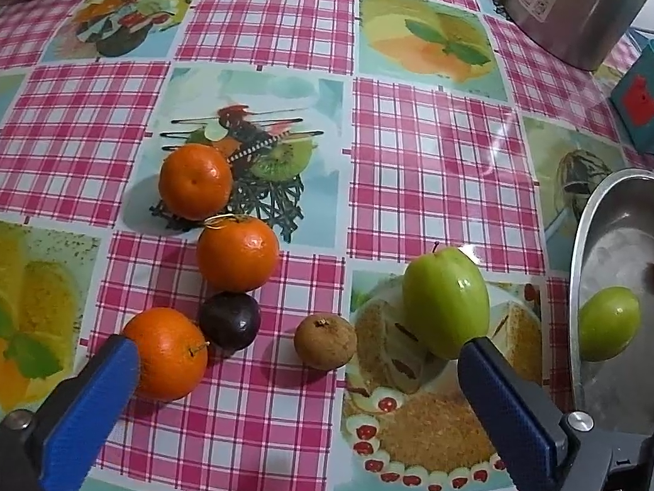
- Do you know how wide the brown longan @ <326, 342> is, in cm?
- 2.6 cm
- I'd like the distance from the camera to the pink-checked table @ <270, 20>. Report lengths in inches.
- 10.0 in
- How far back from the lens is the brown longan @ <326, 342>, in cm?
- 15.1 cm
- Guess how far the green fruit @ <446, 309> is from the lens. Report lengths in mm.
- 148 mm
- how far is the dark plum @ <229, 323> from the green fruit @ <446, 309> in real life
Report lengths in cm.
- 9.0 cm
